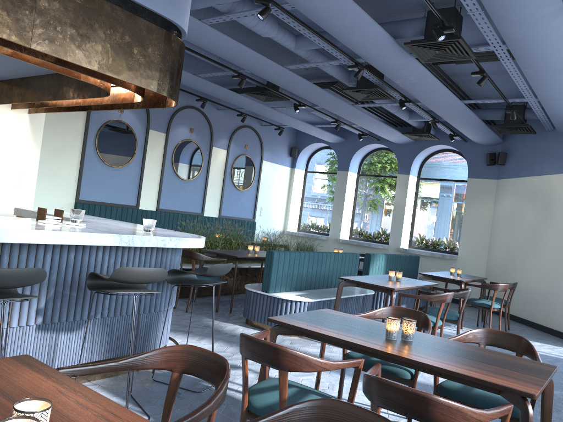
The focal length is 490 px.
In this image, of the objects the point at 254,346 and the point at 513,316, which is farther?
the point at 513,316

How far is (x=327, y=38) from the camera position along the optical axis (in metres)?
6.09

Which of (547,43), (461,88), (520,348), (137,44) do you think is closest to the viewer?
(520,348)

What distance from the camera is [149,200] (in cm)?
942

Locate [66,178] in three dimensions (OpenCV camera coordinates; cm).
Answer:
(-354, -53, 803)

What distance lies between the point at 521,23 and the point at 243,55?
3.37 metres

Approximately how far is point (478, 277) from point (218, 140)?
5989 millimetres

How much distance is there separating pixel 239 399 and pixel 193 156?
7.29 metres

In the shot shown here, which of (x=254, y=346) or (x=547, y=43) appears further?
(x=547, y=43)

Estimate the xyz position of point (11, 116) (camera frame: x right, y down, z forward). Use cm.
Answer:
(-317, -111, 573)

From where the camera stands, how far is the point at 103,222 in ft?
14.3

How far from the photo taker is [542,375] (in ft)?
7.84

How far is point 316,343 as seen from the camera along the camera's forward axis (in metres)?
5.44

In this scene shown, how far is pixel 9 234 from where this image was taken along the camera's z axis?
107 inches

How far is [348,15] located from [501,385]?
380cm

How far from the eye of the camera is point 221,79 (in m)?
9.65

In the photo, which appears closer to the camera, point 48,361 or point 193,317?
point 48,361

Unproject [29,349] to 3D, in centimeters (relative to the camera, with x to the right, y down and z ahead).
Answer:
(-162, 89, 314)

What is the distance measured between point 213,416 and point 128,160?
7757 millimetres

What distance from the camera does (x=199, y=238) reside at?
3.98 metres

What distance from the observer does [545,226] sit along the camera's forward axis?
848 centimetres

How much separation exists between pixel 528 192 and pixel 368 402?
6770 millimetres

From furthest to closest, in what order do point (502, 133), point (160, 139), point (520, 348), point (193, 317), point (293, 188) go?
point (293, 188) > point (160, 139) > point (502, 133) > point (193, 317) > point (520, 348)
